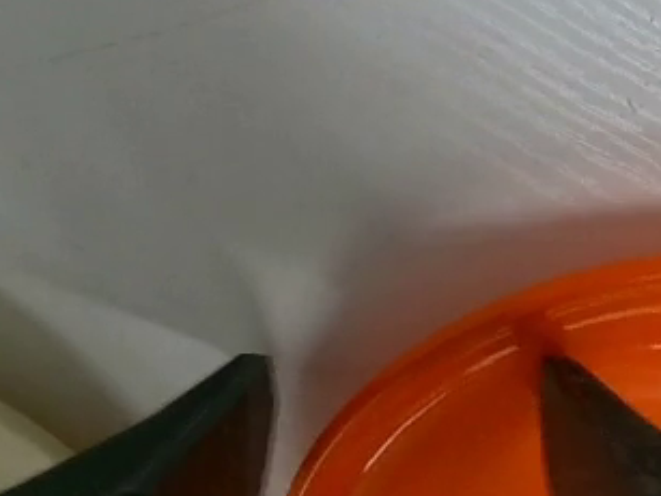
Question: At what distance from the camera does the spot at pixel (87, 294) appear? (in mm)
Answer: 155 millimetres

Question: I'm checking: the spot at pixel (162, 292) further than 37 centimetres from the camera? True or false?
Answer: false

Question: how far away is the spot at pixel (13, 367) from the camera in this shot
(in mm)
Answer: 165 millimetres

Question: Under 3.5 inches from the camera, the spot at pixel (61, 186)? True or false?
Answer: false

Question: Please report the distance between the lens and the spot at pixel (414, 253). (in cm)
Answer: 14.3 centimetres

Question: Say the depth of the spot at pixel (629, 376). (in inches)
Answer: 5.6 inches

